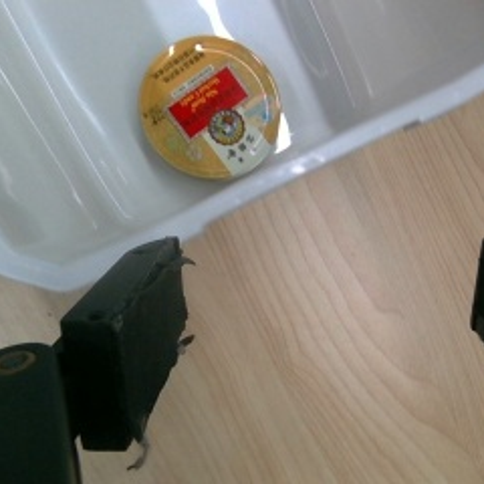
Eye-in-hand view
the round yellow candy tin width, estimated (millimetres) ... 67
